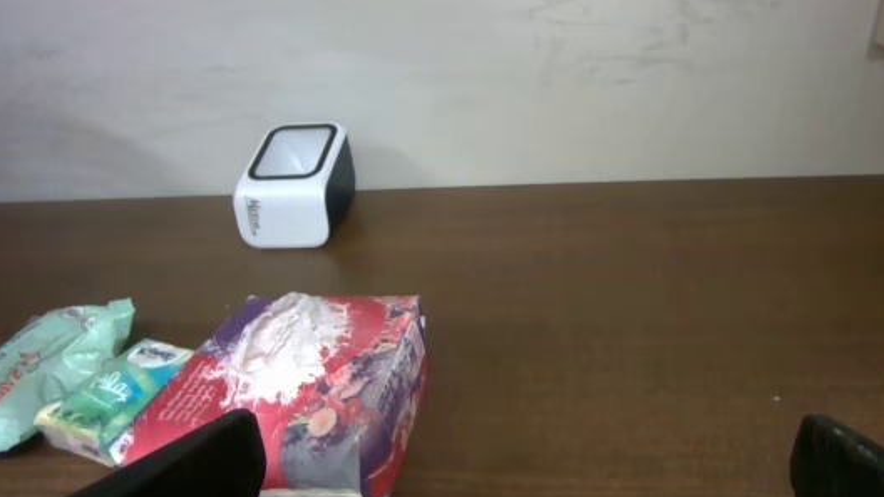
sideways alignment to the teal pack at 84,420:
left 24.7 cm
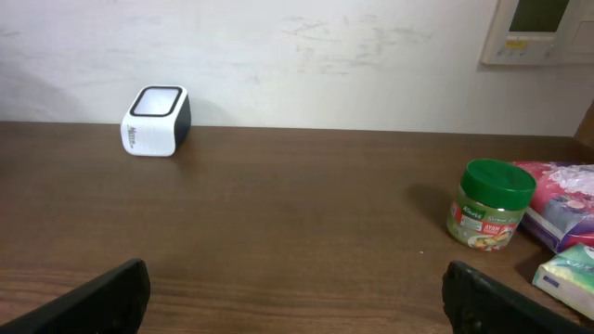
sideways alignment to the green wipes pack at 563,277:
right 24.2 cm
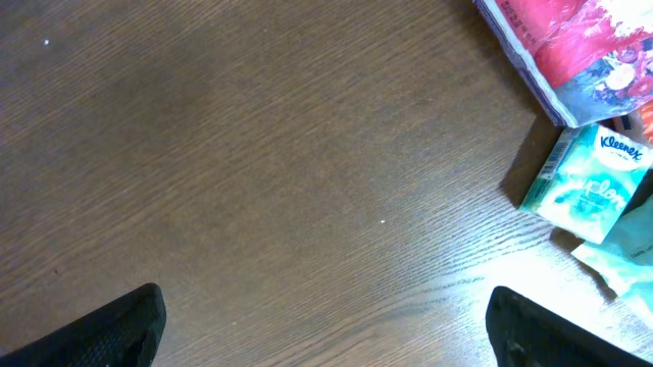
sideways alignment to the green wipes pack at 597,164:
right 18.6 cm
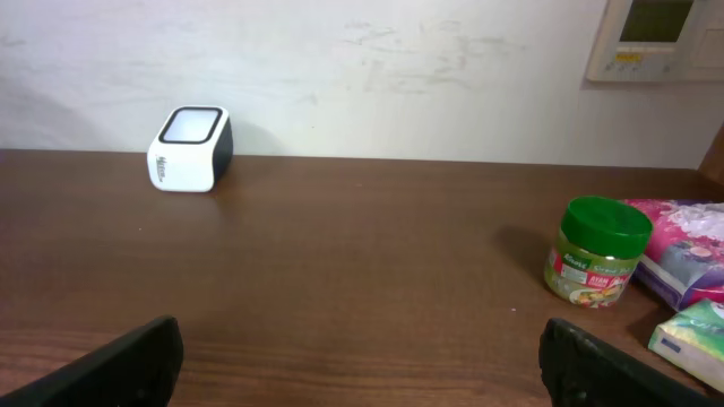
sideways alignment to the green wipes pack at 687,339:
right 24.3 cm
